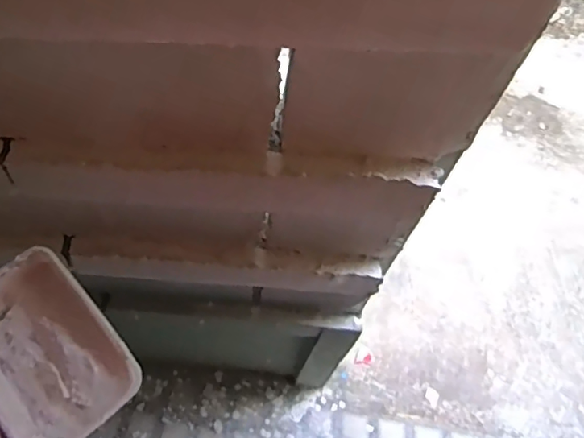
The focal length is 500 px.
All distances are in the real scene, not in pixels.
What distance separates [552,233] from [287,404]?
46.28 inches

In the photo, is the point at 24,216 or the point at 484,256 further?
the point at 484,256

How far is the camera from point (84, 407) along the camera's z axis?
44.7cm

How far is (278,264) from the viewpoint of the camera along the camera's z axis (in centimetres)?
85.1

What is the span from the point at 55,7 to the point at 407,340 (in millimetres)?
1566

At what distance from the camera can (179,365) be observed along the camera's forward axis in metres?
1.522

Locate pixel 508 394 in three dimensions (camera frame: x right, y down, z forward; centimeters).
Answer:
(62.1, 51.0, 171.8)

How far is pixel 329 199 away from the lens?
0.702m

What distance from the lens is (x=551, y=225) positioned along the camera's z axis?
2068 millimetres

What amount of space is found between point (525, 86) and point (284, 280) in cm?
192.2

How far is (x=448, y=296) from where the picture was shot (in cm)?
185.8

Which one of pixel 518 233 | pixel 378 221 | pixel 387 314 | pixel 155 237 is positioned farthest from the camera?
pixel 518 233

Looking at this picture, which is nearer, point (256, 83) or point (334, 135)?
point (256, 83)

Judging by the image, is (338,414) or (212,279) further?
(338,414)

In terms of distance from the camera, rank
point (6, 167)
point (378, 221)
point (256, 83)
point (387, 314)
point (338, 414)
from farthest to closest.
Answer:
point (387, 314), point (338, 414), point (378, 221), point (6, 167), point (256, 83)

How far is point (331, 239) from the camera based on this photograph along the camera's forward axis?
84.1cm

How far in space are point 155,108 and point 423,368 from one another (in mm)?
1393

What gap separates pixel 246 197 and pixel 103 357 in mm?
296

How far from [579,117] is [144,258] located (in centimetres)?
204.0

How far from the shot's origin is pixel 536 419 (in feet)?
5.532

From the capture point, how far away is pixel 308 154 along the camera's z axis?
2.038 feet

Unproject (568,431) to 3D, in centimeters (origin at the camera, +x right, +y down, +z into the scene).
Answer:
(76.0, 58.8, 168.3)

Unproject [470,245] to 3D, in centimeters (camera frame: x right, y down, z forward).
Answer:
(60.9, 8.2, 195.2)
